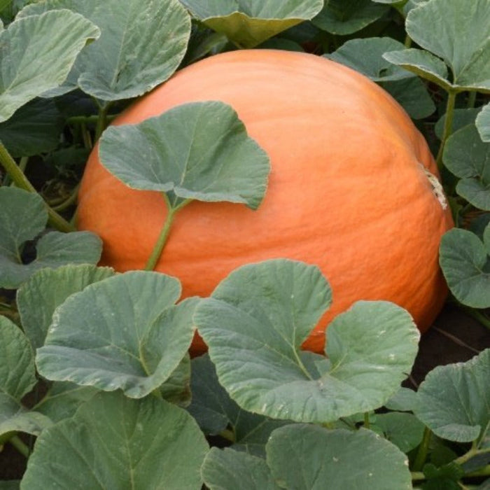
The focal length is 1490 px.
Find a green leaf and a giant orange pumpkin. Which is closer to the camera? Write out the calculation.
Green leaf: at (278, 332), depth ≈ 205.3 cm
Giant orange pumpkin: at (310, 190), depth ≈ 244.2 cm
Compare the depths: 205.3 < 244.2
Closer: green leaf
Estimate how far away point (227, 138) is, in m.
2.391
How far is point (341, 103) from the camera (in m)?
2.537
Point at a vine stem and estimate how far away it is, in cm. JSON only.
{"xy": [446, 125], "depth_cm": 271.6}
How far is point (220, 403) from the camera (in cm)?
226.1
